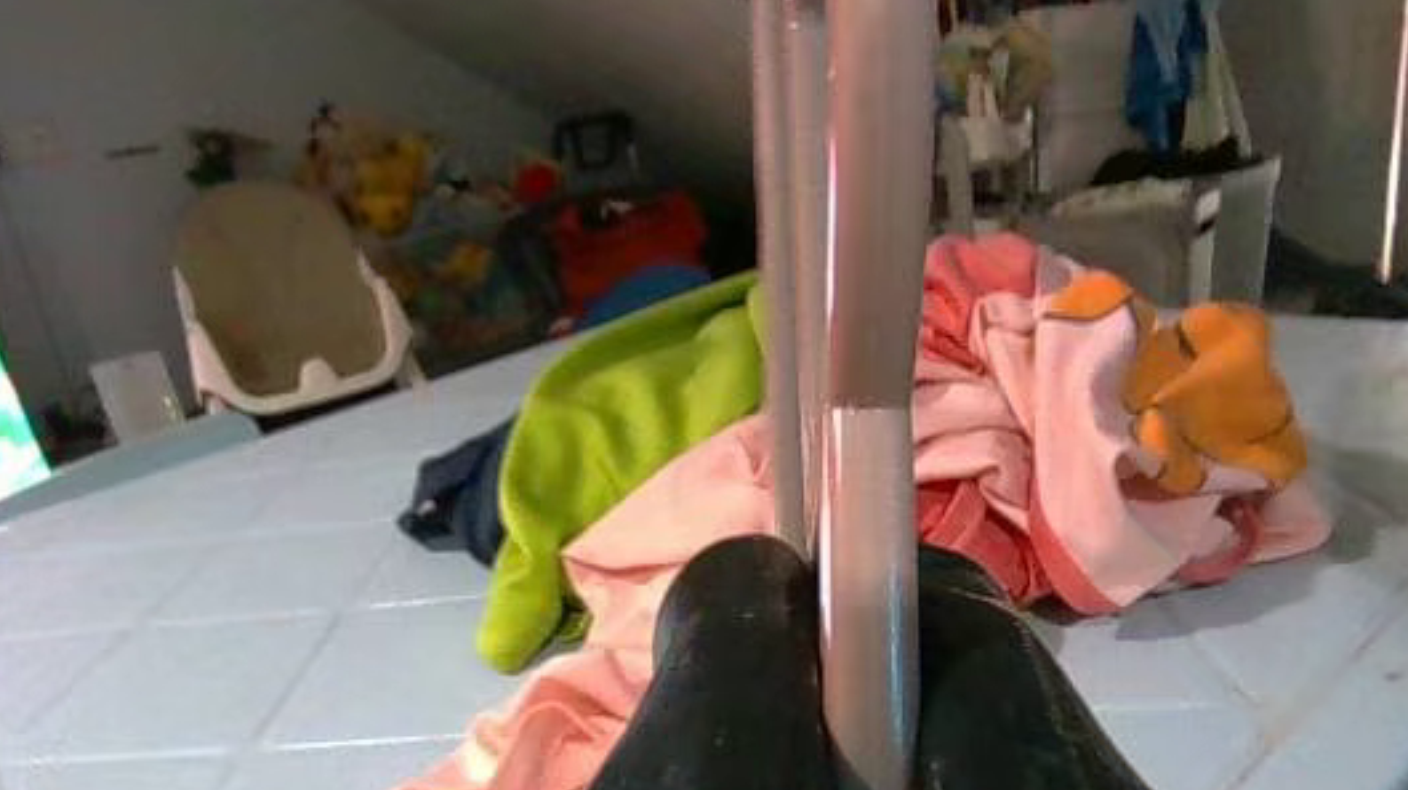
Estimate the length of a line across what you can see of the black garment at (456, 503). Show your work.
True span ≈ 5.9 cm
Edges: (444, 549), (476, 437)
Span in the image = sqrt((476 - 444)^2 + (549 - 437)^2) = 116 px
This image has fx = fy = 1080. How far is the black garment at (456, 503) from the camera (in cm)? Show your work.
Distance from the camera = focal length * true span / span in the image = 1080 * 5.9 / 116 = 54.9 cm
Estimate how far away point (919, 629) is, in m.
0.077
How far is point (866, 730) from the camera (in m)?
0.069
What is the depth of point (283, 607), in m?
0.498
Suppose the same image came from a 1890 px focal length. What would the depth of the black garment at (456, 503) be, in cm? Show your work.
Distance from the camera = focal length * true span / span in the image = 1890 * 5.9 / 116 = 96.1 cm
